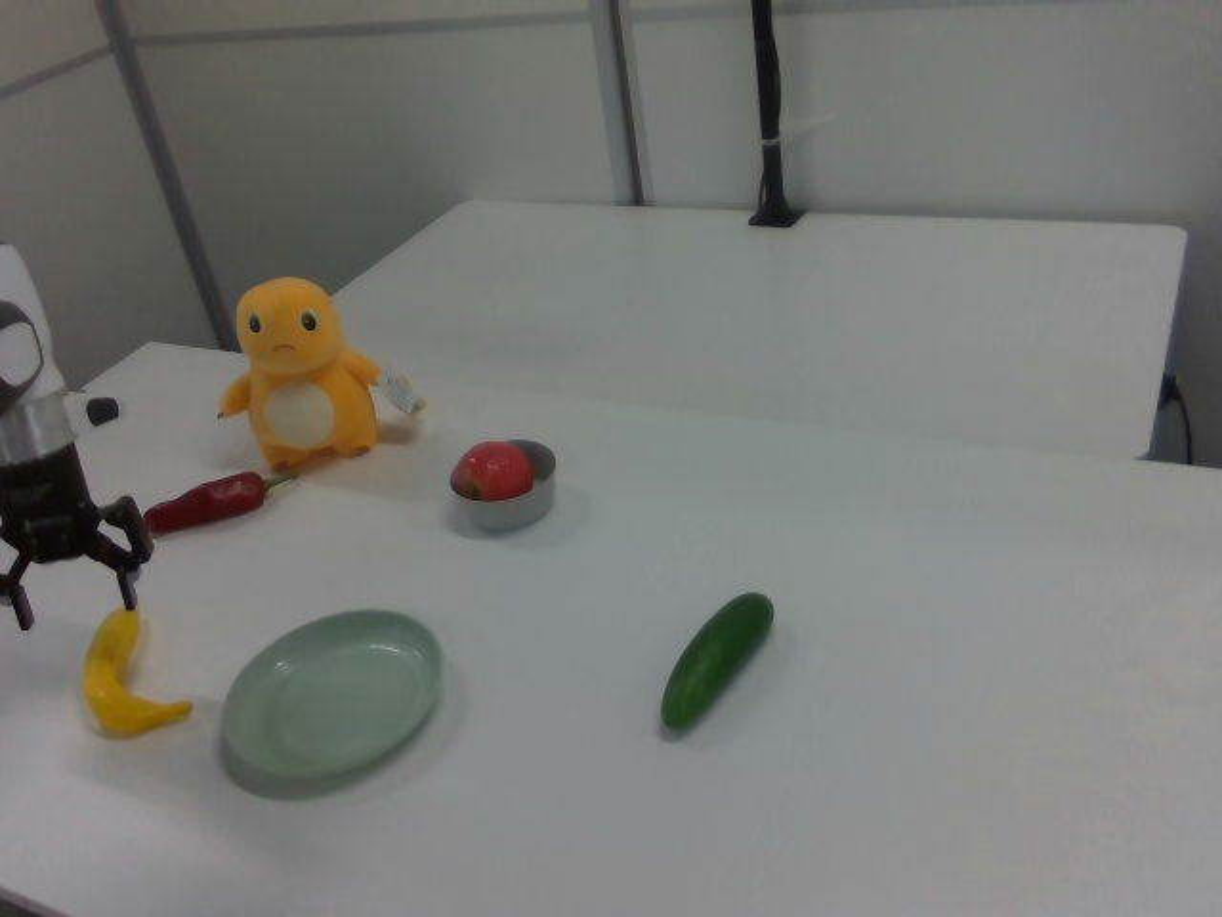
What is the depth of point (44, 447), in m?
0.988
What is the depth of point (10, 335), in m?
0.903
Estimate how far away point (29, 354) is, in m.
0.927
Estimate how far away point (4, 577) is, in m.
1.054
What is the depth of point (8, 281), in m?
0.945
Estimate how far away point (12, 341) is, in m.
0.905
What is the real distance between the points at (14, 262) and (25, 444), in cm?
15.1
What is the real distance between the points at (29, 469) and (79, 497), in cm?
5.1
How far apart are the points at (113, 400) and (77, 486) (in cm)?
8.4
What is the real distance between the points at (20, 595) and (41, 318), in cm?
26.1
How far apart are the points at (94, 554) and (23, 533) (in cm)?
6.2
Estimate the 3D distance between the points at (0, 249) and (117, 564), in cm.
29.4
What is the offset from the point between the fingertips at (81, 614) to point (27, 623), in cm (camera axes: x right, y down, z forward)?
-4.1, 0.7, -1.7
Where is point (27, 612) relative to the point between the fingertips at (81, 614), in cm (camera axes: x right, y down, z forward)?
-4.3, -0.4, -1.4
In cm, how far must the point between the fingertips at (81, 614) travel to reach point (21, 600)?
5.2
